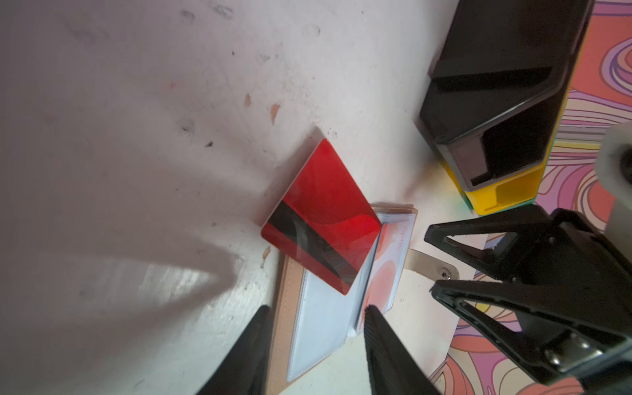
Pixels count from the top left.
the red credit card located at (323, 225) alignment move from the gripper axis - right by 4 mm, then up by 20 mm
viewer distance to the red credit card located at (323, 225) - 120 mm
